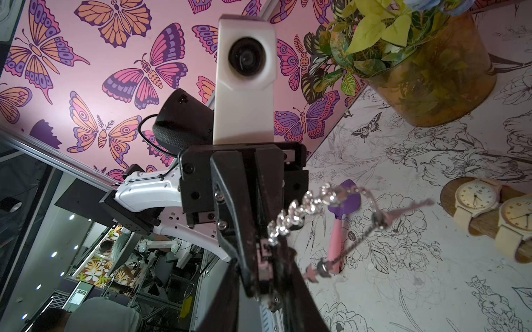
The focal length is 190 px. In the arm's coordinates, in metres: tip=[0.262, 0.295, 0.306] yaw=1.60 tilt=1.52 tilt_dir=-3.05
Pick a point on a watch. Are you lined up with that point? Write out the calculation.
Watch: pixel (477, 196)
Where the gripper would land if lowered straight down: below the picture
Error right in the picture ≈ 0.112 m
Error up in the picture ≈ 0.101 m
Picture right, in the arm's axes = (cos(yaw), sin(yaw)) = (cos(1.60), sin(1.60)) = (-0.029, 1.000)
Picture up, in the arm's axes = (-sin(yaw), cos(yaw)) = (-1.000, -0.029)
Move = error right * picture right + error up * picture up = 0.112 * (-0.029, 1.000) + 0.101 * (-1.000, -0.029) = (-0.104, 0.109) m
Target = tip + move = (0.262, 0.295) + (-0.104, 0.109) = (0.158, 0.404) m
Length of the move = sqrt((-0.104)^2 + 0.109^2) = 0.151 m
Lined up (within 0.02 m)? 0.151 >= 0.02, so no
